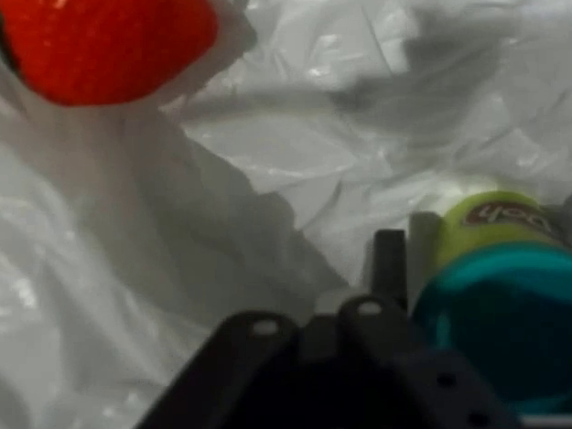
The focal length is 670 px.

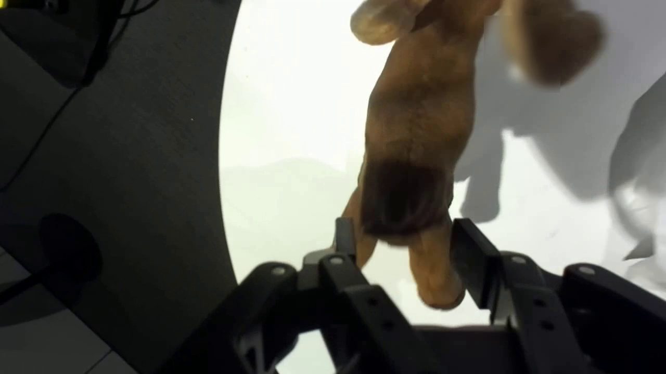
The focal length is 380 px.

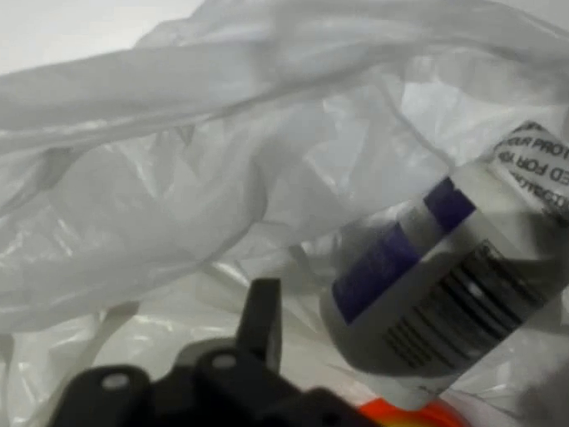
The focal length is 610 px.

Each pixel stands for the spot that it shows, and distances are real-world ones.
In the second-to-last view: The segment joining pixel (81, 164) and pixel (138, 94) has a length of 43.8 centimeters.
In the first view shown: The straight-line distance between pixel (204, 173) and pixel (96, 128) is 3.1 centimeters.
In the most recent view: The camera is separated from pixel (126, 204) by 17.8 centimeters.
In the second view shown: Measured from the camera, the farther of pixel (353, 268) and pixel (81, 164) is pixel (81, 164).
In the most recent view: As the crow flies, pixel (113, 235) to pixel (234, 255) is 3.4 centimeters.
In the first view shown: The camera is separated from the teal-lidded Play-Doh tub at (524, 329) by 13.9 centimeters.
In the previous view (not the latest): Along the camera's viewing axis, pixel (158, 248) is 153.9 centimeters out.
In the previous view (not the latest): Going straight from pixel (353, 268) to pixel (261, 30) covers 29.7 centimeters.
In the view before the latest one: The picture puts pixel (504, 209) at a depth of 34.4 centimeters.
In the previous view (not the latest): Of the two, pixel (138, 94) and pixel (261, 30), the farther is pixel (138, 94).
